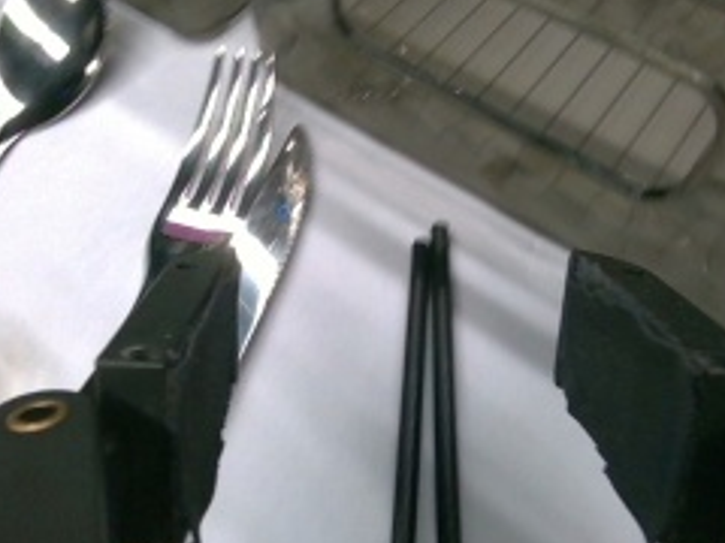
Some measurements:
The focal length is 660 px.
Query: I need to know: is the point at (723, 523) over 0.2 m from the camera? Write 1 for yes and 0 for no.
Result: 0
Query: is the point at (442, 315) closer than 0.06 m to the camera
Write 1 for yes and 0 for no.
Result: 0
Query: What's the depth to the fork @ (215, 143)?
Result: Looks like 0.172 m.
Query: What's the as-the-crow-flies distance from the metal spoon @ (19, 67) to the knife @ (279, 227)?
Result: About 0.092 m.
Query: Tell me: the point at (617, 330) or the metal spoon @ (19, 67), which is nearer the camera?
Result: That would be the point at (617, 330).
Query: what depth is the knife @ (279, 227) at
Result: The camera is 0.163 m from the knife @ (279, 227).
